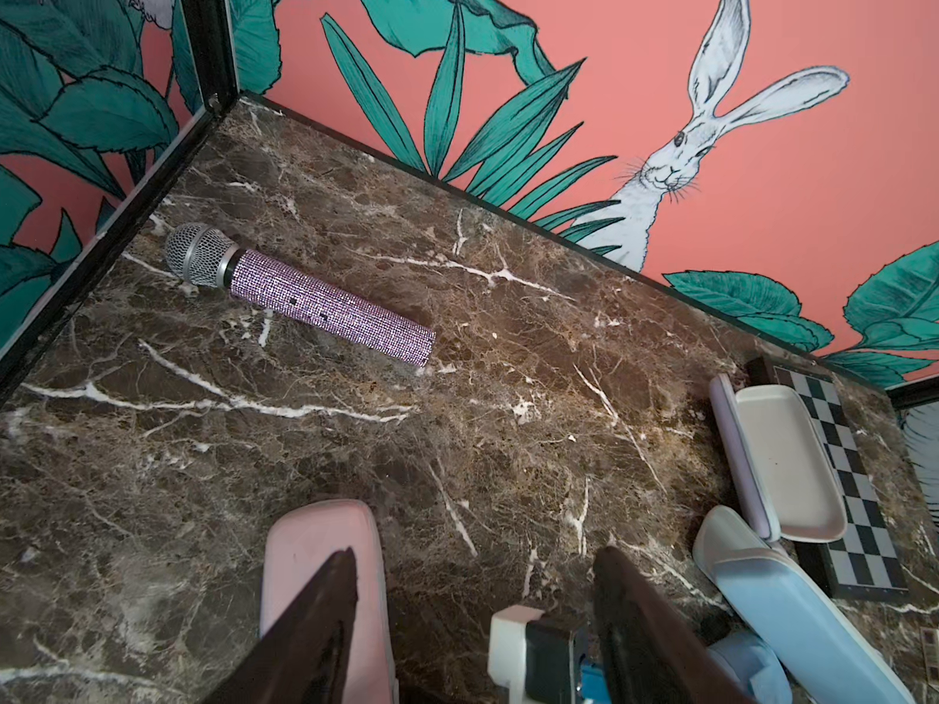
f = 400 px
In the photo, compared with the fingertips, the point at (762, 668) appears lower.
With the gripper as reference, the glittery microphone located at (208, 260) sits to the left.
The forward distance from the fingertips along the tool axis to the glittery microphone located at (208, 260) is 26.0 cm.
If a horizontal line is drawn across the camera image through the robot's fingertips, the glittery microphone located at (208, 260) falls above it.
